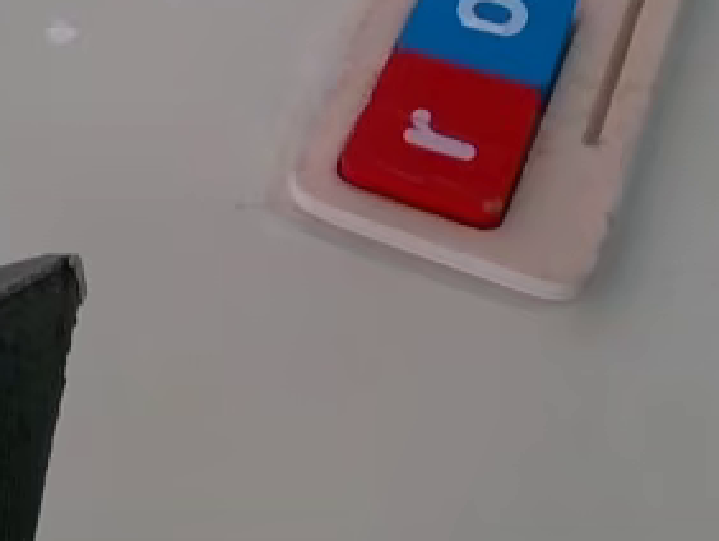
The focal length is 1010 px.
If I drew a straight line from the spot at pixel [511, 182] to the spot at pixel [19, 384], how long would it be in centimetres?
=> ~11.1 cm
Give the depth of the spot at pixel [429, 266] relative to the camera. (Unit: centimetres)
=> ~17.9 cm
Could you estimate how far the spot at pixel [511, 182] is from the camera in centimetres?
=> ~17.7 cm
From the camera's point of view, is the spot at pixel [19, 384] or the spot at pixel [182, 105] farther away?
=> the spot at pixel [182, 105]
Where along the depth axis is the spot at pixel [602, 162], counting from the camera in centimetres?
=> ~18.6 cm
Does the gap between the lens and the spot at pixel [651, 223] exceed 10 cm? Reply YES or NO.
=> YES
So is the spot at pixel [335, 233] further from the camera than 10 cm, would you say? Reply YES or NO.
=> YES
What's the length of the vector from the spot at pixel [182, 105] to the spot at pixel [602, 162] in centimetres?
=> ~8.0 cm
